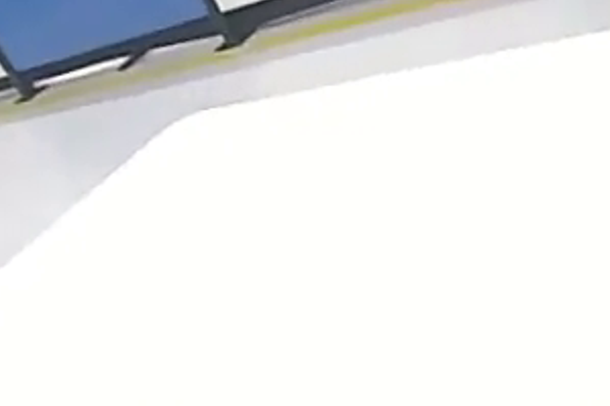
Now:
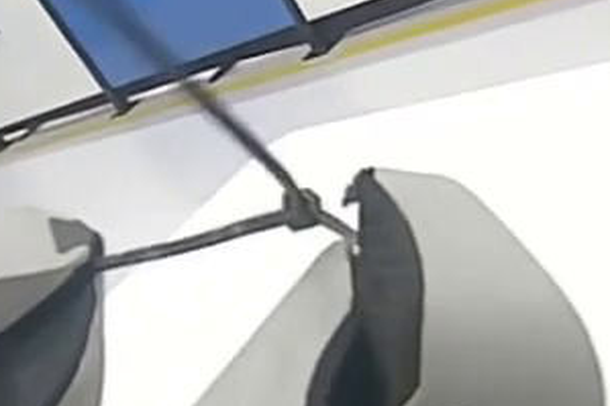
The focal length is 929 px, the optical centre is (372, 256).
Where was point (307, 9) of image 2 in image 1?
out of view
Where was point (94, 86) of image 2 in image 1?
out of view
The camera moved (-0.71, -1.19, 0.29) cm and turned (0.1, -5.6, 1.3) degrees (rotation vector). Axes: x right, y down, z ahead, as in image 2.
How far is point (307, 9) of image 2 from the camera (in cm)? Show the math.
Match in image 1: out of view, so can't triangulate
Depth ~ 320.2 cm
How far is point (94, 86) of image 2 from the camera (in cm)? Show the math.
Match in image 1: out of view, so can't triangulate
Depth ~ 391.5 cm
